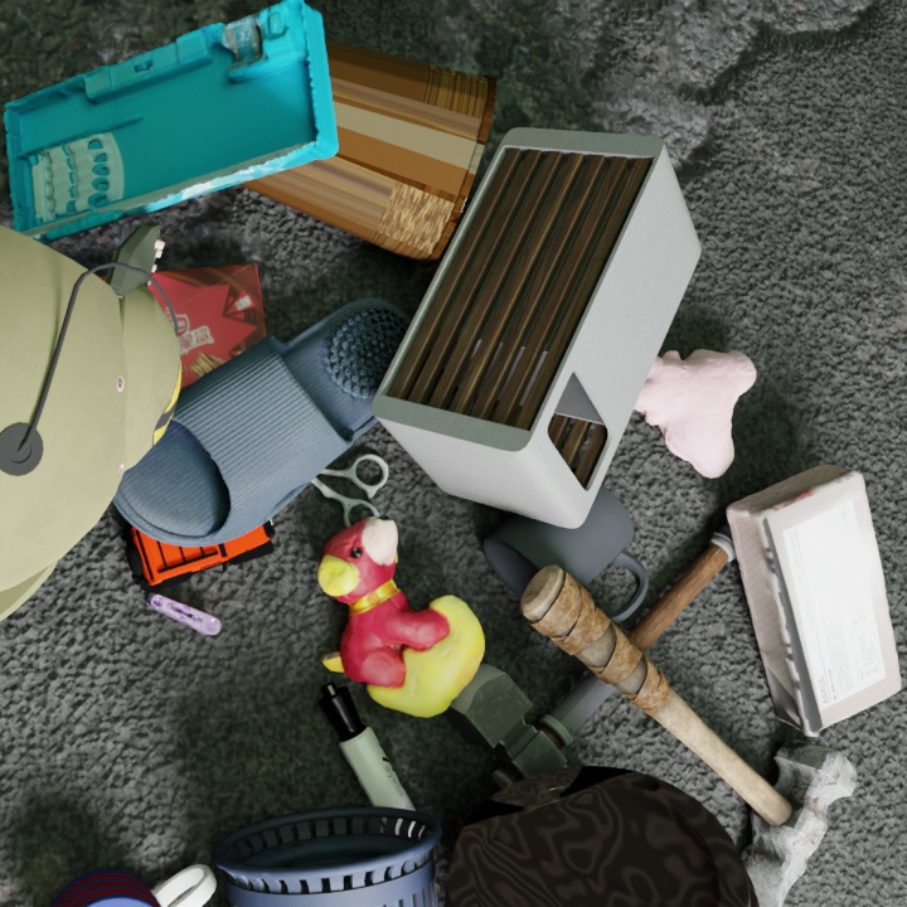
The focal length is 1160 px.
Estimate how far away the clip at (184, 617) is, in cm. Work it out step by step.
Endpoints: (148, 595), (220, 631)
Actual size ≈ 5.3 cm
Apparent size = √((220 - 148)² + (631 - 595)²) = 80 px
Depth = focal length × actual size / apparent size = 1160 × 5.3 / 80 = 76.8 cm
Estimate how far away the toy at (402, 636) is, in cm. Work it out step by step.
Endpoints: (323, 547), (456, 698)
Actual size ≈ 13.5 cm
Apparent size = √((456 - 323)² + (698 - 547)²) = 201 px
Depth = focal length × actual size / apparent size = 1160 × 13.5 / 201 = 77.9 cm
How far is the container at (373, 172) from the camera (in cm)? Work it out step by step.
Endpoints: (259, 179), (437, 257)
Actual size ≈ 13.1 cm
Apparent size = √((437 - 259)² + (257 - 179)²) = 194 px
Depth = focal length × actual size / apparent size = 1160 × 13.1 / 194 = 78.3 cm
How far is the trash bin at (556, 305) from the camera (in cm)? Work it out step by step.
Endpoints: (621, 134), (463, 499)
Actual size ≈ 26.7 cm
Apparent size = √((621 - 463)² + (499 - 134)²) = 398 px
Depth = focal length × actual size / apparent size = 1160 × 26.7 / 398 = 77.8 cm
